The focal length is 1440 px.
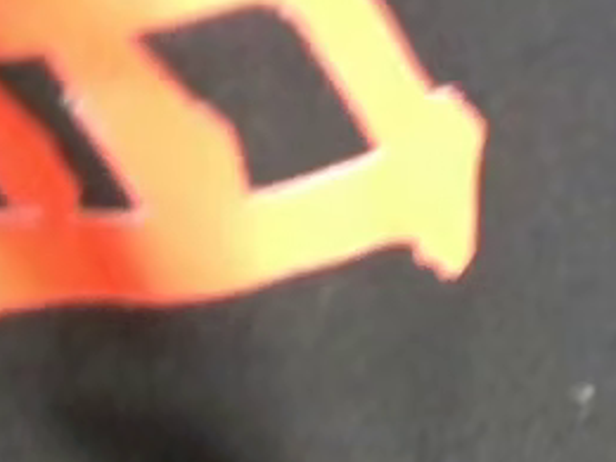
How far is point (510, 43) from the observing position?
12.7 centimetres

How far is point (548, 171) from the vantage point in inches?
5.17

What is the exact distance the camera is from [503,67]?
0.419ft

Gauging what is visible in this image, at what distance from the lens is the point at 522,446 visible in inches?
5.39

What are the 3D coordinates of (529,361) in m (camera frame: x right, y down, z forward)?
(0.021, 0.012, 0.136)

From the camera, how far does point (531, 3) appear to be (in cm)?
12.7

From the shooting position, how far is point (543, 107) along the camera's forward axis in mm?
129

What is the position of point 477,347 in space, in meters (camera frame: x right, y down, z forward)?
(0.016, 0.011, 0.134)

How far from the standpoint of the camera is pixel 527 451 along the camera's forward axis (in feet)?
0.450

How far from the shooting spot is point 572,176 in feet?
0.433

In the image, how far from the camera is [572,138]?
131mm
